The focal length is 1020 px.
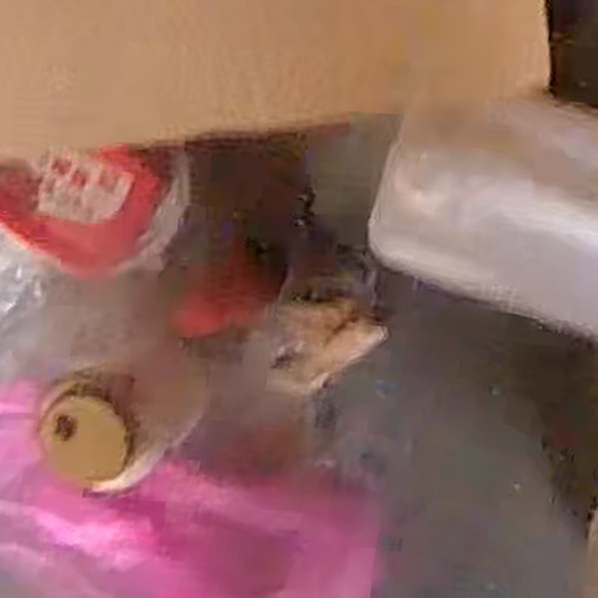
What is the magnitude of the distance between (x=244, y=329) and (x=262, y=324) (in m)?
0.02

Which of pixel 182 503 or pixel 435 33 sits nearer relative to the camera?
pixel 435 33

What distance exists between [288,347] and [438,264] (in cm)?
29.0

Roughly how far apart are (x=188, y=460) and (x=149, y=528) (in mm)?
88

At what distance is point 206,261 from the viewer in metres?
1.04

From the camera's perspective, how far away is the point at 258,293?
42.05 inches

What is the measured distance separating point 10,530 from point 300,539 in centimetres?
30.6

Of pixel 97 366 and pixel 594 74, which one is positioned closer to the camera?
pixel 594 74

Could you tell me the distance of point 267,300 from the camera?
1.07 metres

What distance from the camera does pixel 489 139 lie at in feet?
2.60

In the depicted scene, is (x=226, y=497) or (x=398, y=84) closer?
(x=398, y=84)

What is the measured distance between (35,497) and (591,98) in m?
0.71

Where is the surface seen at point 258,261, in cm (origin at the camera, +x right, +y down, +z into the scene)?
(-4.1, -3.9, 105.2)

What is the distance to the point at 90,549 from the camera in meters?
1.12

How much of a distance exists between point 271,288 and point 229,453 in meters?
0.18

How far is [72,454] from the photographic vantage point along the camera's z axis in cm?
107.9

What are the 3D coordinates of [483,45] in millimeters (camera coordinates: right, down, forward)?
(141, -193, 764)

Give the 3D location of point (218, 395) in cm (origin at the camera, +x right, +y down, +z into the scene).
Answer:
(-8.4, 10.0, 108.0)

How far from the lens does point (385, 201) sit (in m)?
0.81

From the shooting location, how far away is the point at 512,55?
30.31 inches

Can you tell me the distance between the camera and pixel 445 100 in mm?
779
